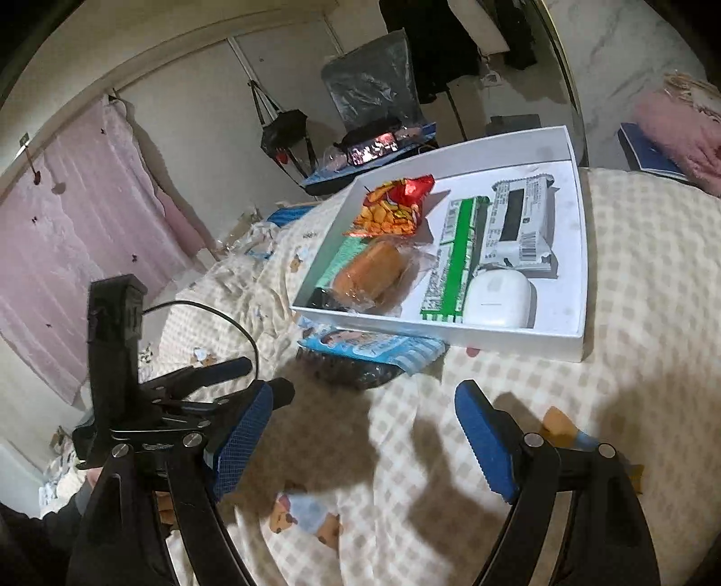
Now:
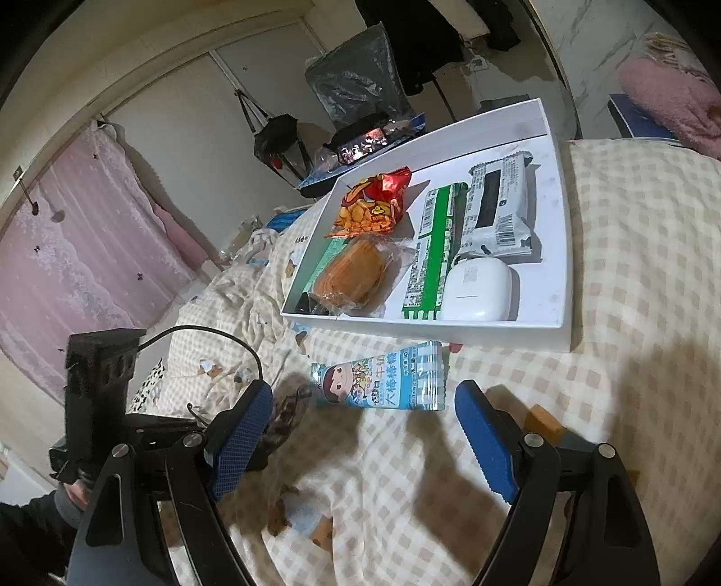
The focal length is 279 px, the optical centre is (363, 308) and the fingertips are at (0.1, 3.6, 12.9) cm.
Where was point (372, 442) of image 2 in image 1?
[386, 440]
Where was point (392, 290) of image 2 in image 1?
[409, 292]
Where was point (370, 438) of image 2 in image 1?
[382, 436]
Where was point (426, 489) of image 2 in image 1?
[444, 486]
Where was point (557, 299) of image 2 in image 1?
[571, 312]
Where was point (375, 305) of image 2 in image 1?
[391, 305]
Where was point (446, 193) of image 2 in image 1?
[469, 204]
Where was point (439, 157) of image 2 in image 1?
[461, 169]
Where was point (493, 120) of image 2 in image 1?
[518, 140]
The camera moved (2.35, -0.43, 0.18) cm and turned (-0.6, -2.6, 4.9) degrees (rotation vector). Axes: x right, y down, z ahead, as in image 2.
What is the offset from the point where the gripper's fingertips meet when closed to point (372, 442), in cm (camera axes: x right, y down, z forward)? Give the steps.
Match in image 1: (386, 440)
Lens distortion: small
Without the rotation = (386, 440) rotated by (0.6, 2.6, -4.9) degrees = (410, 434)
Disparity in x = 410 - 372 = 38 px
Pixels from centre = 410 - 363 = 47 px
Depth = (focal length * move right - pixels from centre * move ahead) / disparity = (279 * 2.35 - 47 * 0.18) / 38 = (655.65 - 8.46) / 38 = 647.19 / 38 = 17.0 cm
Right of the camera ≈ 0.6 cm
Down from the camera ≈ 8.9 cm
Offset = (right, down, depth) - fingertips = (0.6, 8.9, 17.0) - (0.1, 3.6, 12.9) = (0.5, 5.3, 4.1) cm
Is that point where the fingertips would close? no
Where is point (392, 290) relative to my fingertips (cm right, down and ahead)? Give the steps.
Match in image 1: (409, 292)
Lens distortion: small
Without the rotation = (409, 292) rotated by (0.6, 2.6, -4.9) degrees = (420, 284)
Disparity in x = 420 - 392 = 28 px
Pixels from centre = 420 - 363 = 57 px
Depth = (focal length * move right - pixels from centre * move ahead) / disparity = (279 * 2.35 - 57 * 0.18) / 28 = (655.65 - 10.26) / 28 = 645.39 / 28 = 23.0 cm
Right of the camera = (x - centre x) * depth / focal length = (392 - 363) * 23.0 / 279 = 2.4 cm
Down from the camera = (y - centre y) * depth / focal length = (290 - 308) * 23.0 / 279 = -1.5 cm
Offset = (right, down, depth) - fingertips = (2.4, -1.5, 23.0) - (0.1, 3.6, 12.9) = (2.3, -5.1, 10.1) cm
Is that point where the fingertips would close? no
